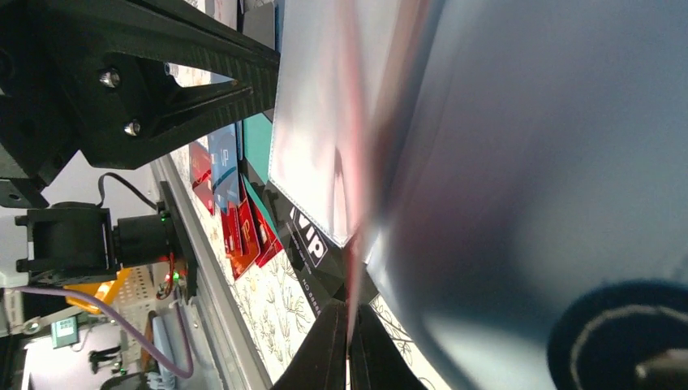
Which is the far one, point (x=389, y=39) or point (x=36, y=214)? Point (x=36, y=214).
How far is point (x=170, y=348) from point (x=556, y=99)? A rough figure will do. 73cm.
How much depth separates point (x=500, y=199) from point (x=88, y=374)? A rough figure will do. 299cm.
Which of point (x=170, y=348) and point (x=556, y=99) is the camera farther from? Point (x=170, y=348).
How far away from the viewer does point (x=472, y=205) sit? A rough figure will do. 9cm.
